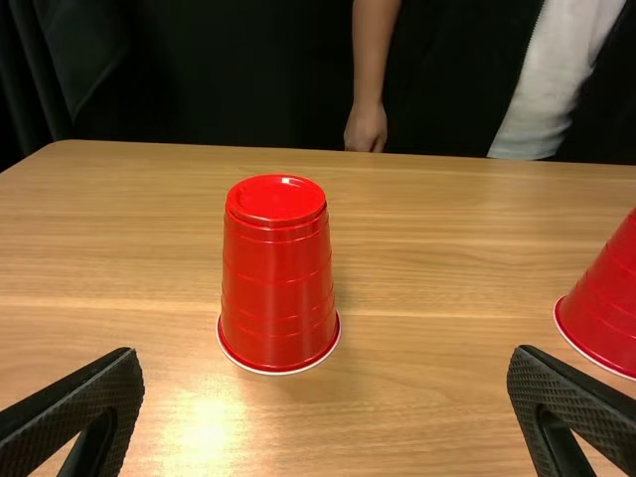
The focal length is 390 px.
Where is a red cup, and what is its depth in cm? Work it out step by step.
Position in the image: (279, 322)
Endpoints: (278, 175), (278, 374)
Size in the image = 374 − 175 = 199 px
Actual size ≈ 13.5 cm
Distance from the camera = focal length × actual size ÷ size in the image = 390 × 13.5 ÷ 199 = 26.5 cm
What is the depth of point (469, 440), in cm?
23.3
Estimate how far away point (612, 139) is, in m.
0.681
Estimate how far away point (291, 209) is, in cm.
22.5
